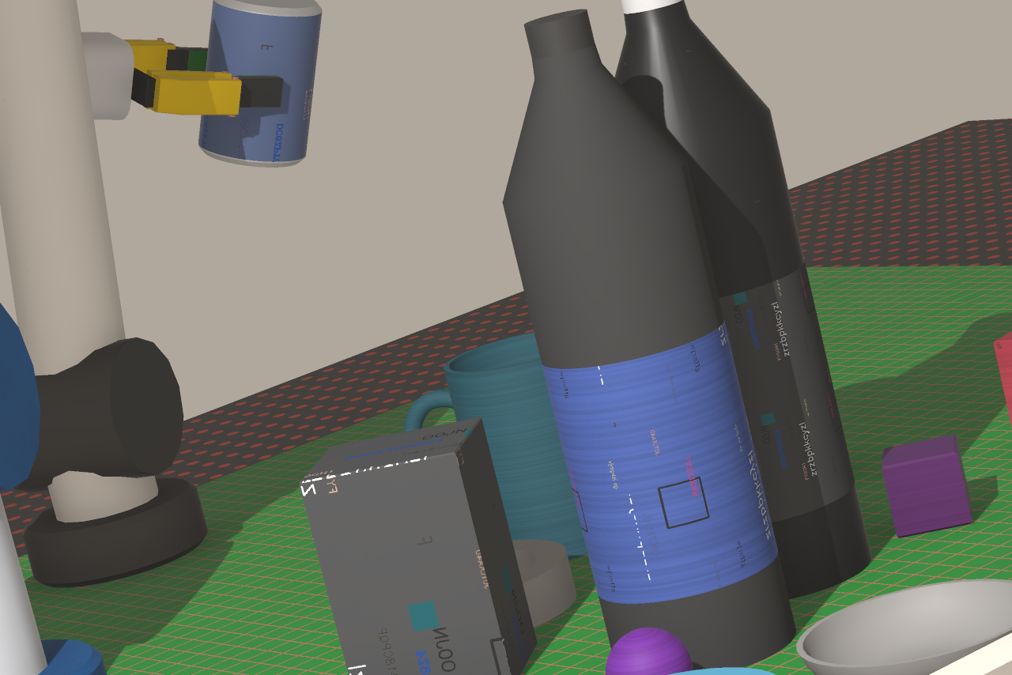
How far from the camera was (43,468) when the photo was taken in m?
2.109

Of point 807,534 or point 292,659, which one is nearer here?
point 807,534

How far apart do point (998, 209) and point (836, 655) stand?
5.440 m

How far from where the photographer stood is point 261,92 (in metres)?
2.331

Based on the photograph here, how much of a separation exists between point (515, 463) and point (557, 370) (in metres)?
0.273

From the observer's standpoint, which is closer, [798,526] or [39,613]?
[798,526]

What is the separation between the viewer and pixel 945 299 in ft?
7.582

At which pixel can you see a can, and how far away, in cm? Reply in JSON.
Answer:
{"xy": [265, 52], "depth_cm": 234.0}

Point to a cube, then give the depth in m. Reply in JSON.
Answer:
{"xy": [927, 486], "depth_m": 1.769}

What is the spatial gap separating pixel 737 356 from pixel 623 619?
0.483 ft

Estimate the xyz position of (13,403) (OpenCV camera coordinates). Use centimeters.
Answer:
(-24.9, 3.3, 177.2)

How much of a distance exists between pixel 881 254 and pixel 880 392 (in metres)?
4.698

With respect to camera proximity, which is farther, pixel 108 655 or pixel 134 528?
pixel 134 528

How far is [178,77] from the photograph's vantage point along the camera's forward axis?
228.8 centimetres

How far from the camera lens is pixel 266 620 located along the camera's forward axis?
1921 millimetres

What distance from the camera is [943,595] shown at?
1588 mm

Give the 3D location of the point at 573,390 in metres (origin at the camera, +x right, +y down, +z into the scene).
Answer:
(0.031, 0.025, 1.612)

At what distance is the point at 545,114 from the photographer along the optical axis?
5.247 ft

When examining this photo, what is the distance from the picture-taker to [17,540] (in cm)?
611.8
